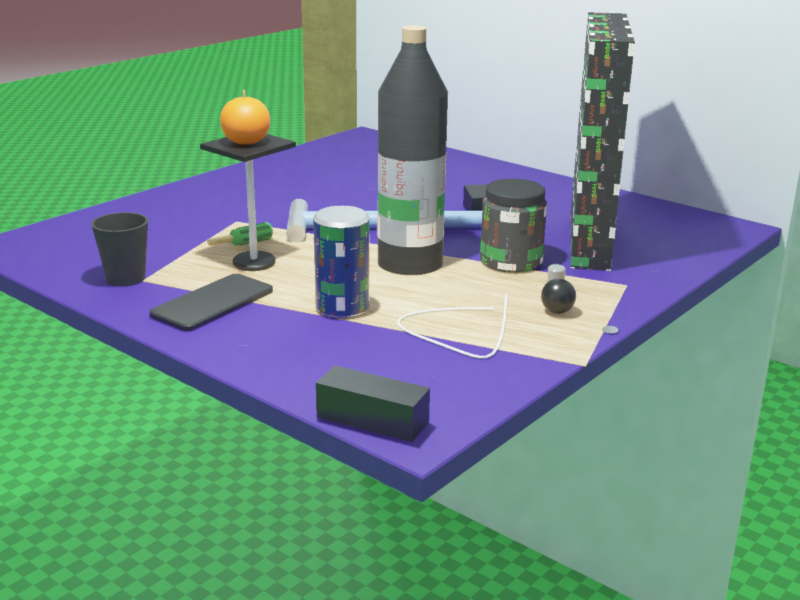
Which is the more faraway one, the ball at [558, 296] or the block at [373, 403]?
ball
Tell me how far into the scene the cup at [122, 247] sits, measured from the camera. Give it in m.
1.29
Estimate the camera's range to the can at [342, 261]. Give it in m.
1.20
